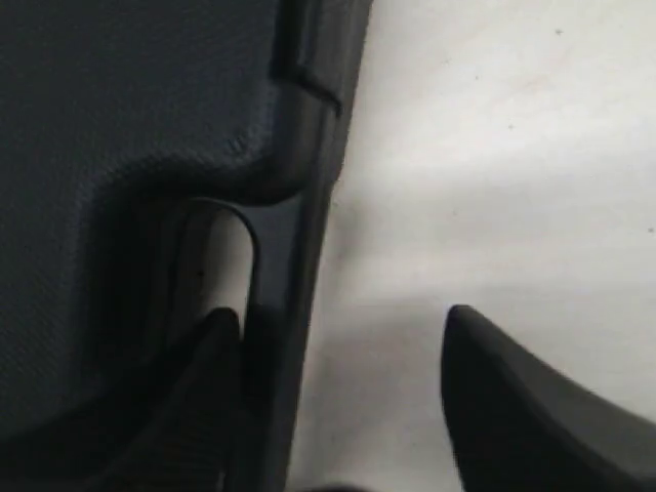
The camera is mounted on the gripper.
How much is the distance from the point at x=582, y=360 to the handle bar at x=278, y=297, in cm? Roughly is fine. Digits only. Answer: 9
Measure the point at x=360, y=465 to the point at x=398, y=220, straight line. I need it in cm. Roughly is fine. Digits only. Answer: 8
Need the farther of the point at x=582, y=360 and the handle bar at x=278, y=297 from the camera. Answer: point at x=582, y=360
From the viewpoint of this shot, is the point at x=360, y=465 under 9 centimetres away? (yes/no) Answer: no
what depth is the point at x=573, y=130 at
I need it in cm. Roughly is fine. Digits only. Answer: 14
Check whether the distance from the camera to the point at x=108, y=325 exceeds 20 centimetres. (yes/no) Answer: no
Please determine whether the point at x=177, y=166 is closer to the camera than the point at x=494, y=91. (yes/no) Answer: yes
Compute the norm of the vector from the point at x=573, y=130 to the point at x=108, y=325. I need it in cm. Roughly is fine. Digits only. Answer: 13
